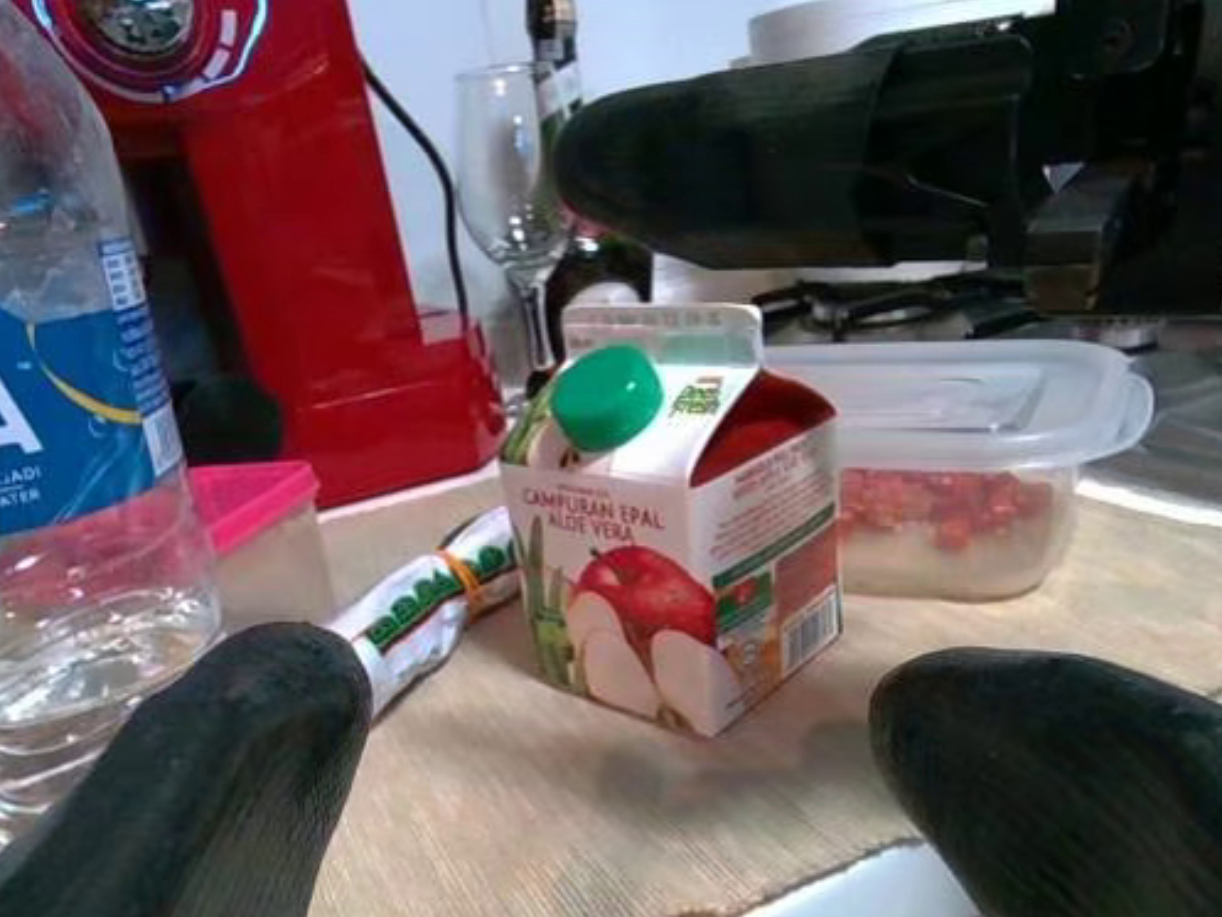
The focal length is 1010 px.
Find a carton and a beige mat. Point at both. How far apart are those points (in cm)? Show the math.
Carton: at (674, 549), depth: about 24.5 cm
Beige mat: at (537, 805), depth: about 24.7 cm
Offset in the image plane: about 7.1 cm
Depth offset = 24.7 - 24.5 = 0.2 cm
Total distance = sqrt(offset in the image plane^2 + depth offset^2) = sqrt(7.1^2 + 0.2^2) = 7.1 cm
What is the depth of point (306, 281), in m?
0.467
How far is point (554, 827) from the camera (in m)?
0.239
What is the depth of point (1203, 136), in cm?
14.2
